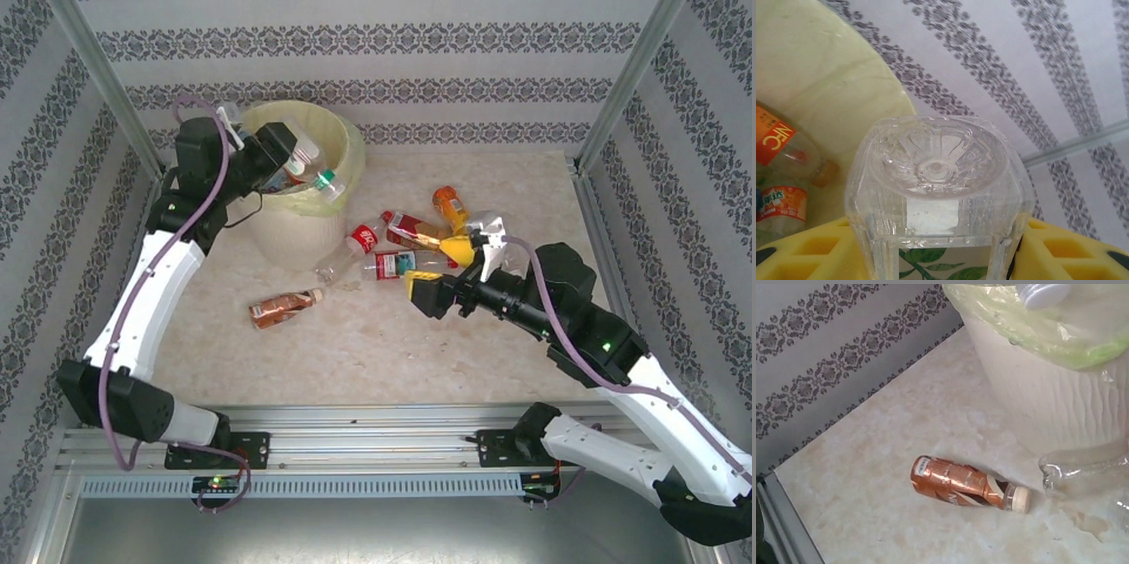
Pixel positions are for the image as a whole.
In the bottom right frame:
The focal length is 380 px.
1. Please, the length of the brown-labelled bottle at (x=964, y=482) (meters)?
approximately 0.167 meters
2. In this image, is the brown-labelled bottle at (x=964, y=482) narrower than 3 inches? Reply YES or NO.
YES
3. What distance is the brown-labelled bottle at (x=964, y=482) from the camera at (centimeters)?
approximately 50.6 centimeters
